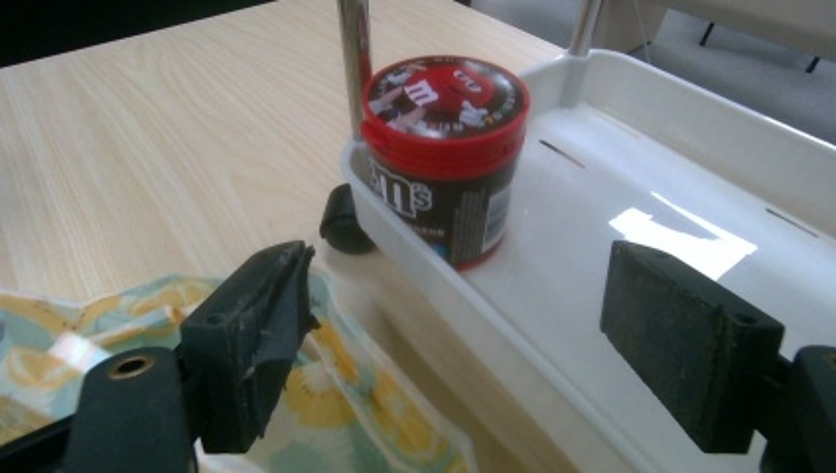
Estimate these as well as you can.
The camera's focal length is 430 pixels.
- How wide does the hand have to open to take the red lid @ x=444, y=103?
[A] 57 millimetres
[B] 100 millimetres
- [A] 57 millimetres
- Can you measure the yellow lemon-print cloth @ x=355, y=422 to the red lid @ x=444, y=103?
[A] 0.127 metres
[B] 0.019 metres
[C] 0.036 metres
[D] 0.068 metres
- [A] 0.127 metres
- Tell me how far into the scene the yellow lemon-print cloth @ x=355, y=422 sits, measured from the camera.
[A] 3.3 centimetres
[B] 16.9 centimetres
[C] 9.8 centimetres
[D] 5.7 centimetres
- [B] 16.9 centimetres
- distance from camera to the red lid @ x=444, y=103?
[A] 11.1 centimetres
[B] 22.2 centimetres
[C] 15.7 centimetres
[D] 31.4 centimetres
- [C] 15.7 centimetres
